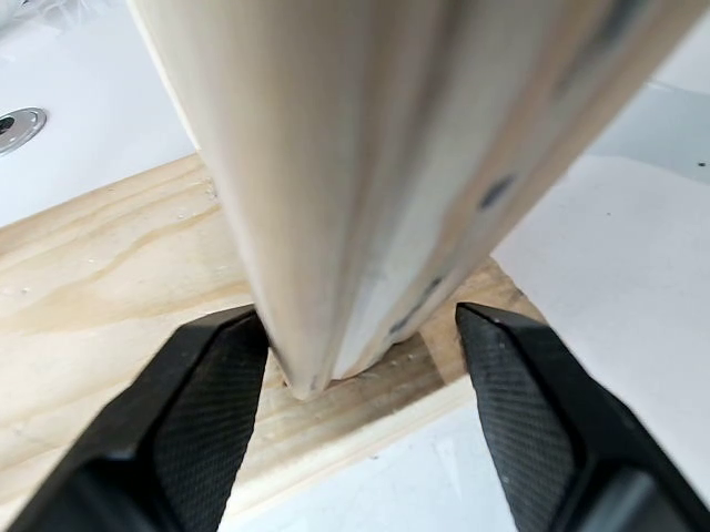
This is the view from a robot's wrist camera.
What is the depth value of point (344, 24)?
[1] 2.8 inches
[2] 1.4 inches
[2] 1.4 inches
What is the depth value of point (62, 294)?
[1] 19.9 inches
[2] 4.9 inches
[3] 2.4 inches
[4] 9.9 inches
[2] 4.9 inches
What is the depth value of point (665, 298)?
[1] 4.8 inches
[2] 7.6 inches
[1] 4.8 inches
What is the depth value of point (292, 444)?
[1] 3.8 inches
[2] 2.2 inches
[1] 3.8 inches
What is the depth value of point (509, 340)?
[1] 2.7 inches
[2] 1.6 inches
[1] 2.7 inches
